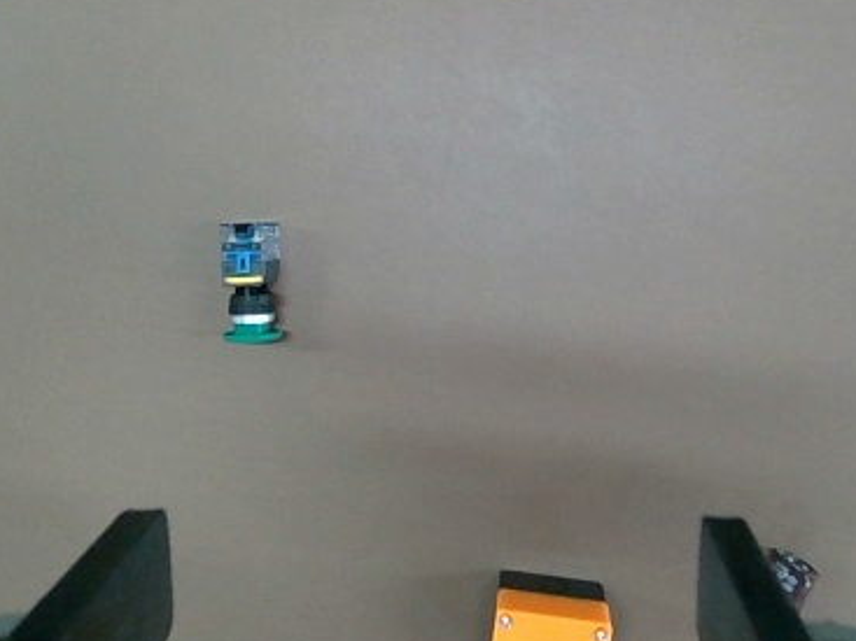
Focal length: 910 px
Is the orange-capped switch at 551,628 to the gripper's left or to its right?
right
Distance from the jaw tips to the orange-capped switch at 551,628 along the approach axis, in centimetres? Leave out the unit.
36.4
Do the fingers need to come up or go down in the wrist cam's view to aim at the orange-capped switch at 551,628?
down
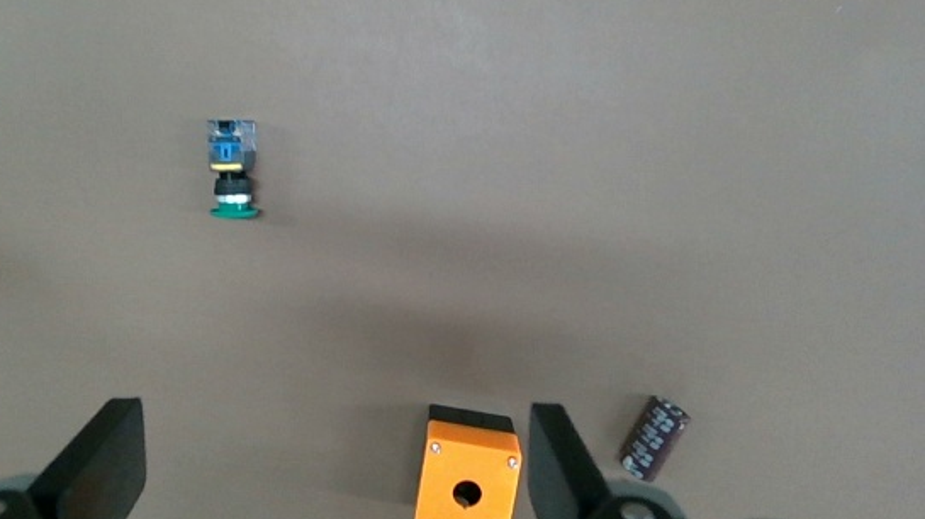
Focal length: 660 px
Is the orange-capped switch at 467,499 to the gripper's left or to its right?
right
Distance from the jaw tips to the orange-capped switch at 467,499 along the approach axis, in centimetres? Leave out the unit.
32.6
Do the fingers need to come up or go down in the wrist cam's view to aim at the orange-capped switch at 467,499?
down
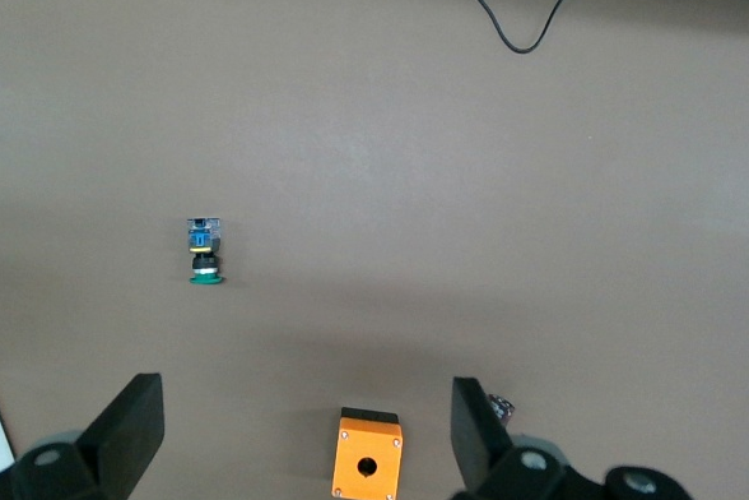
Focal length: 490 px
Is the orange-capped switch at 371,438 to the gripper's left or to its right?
right
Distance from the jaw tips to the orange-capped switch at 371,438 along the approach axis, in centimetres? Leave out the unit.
36.3
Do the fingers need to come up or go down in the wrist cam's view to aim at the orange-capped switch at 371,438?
down
